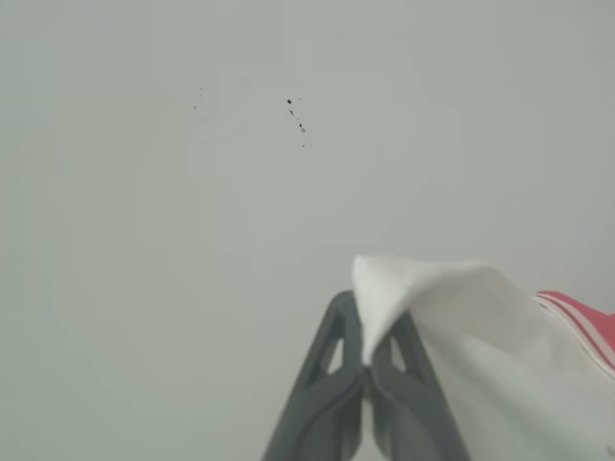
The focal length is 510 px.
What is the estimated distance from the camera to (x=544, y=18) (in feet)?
1.700

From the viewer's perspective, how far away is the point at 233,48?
0.515 meters

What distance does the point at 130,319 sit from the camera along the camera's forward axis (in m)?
0.535

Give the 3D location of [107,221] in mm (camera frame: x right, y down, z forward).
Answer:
(-192, -8, 528)

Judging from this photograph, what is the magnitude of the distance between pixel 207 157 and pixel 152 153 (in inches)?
2.02

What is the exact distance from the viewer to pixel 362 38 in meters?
0.517

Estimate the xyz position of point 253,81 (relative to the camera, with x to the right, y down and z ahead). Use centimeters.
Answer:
(-5.1, -14.4, 51.9)

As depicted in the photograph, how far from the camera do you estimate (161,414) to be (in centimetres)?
54.4

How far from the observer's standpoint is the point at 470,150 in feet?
1.734

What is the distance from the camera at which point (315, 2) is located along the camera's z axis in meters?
0.512

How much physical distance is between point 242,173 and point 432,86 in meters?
0.212

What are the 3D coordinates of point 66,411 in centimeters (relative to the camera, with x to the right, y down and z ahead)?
(-24.4, 18.5, 54.1)

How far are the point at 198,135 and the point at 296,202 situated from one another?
0.113m

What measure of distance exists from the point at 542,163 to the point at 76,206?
18.67 inches

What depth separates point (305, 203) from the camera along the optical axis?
53.1 centimetres

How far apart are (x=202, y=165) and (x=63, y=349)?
0.755ft

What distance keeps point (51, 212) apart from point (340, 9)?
34.0 cm

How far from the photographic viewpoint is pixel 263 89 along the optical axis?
52.1 centimetres
